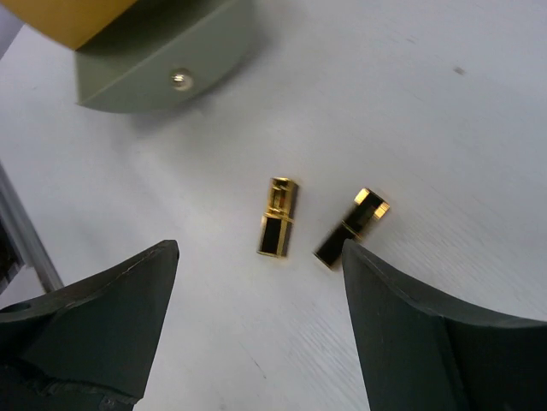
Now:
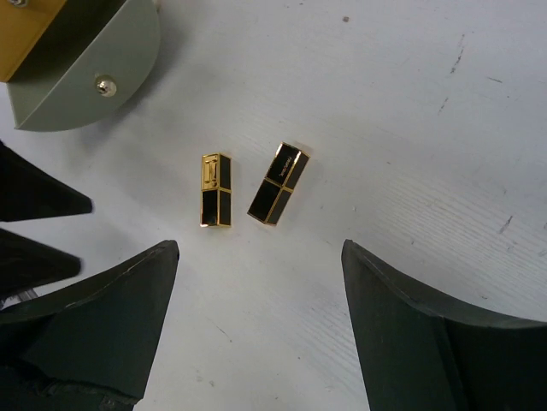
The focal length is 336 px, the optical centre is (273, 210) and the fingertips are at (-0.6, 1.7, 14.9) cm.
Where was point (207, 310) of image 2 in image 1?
[244, 338]
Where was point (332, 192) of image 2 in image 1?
[409, 252]
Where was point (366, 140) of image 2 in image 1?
[458, 208]
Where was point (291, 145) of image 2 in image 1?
[375, 194]
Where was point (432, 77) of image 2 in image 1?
out of view
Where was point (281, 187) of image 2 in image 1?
[355, 235]
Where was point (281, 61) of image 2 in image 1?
[377, 97]
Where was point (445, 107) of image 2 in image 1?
out of view
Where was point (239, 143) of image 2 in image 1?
[313, 172]
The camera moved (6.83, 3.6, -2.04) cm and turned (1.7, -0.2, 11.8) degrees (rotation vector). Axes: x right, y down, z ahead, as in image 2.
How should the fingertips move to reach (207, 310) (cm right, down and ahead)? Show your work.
Same point in image 1: (244, 338)
Lens distortion: small
Corrected for the turn = (244, 338) rotated by (-1.7, 0.2, -11.8) degrees = (273, 353)
Parallax in x = 273 - 207 = 66 px
Pixels from centre = 273 - 273 = 0 px
Depth = (focal length * move right - pixels from centre * move ahead) / parallax = (336 * 6.83 - 0 * (-2.04)) / 66 = (2294.88 - 0) / 66 = 2294.88 / 66 = 34.8 cm
Right of the camera = (x - centre x) * depth / focal length = (207 - 273) * 34.8 / 336 = -6.8 cm
Down from the camera = (y - centre y) * depth / focal length = (310 - 210) * 34.8 / 336 = 10.4 cm
From the fingertips = (right, down, depth) - fingertips = (-6.8, 10.4, 34.8) - (-0.6, 1.7, 14.9) = (-6.2, 8.7, 19.9) cm
Would the fingertips close on that exact spot? no
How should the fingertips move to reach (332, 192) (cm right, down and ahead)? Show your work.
Same point in image 1: (409, 252)
Lens distortion: small
Corrected for the turn = (409, 252) rotated by (-1.7, 0.2, -11.8) degrees = (418, 233)
Parallax in x = 418 - 332 = 86 px
Pixels from centre = 418 - 273 = 145 px
Depth = (focal length * move right - pixels from centre * move ahead) / parallax = (336 * 6.83 - 145 * (-2.04)) / 86 = (2294.88 - (-295.8)) / 86 = 2590.68 / 86 = 30.1 cm
Right of the camera = (x - centre x) * depth / focal length = (332 - 273) * 30.1 / 336 = 5.3 cm
Down from the camera = (y - centre y) * depth / focal length = (192 - 210) * 30.1 / 336 = -1.6 cm
From the fingertips = (right, down, depth) - fingertips = (5.3, -1.6, 30.1) - (-0.6, 1.7, 14.9) = (5.9, -3.3, 15.2) cm
Would the fingertips close on that exact spot? no
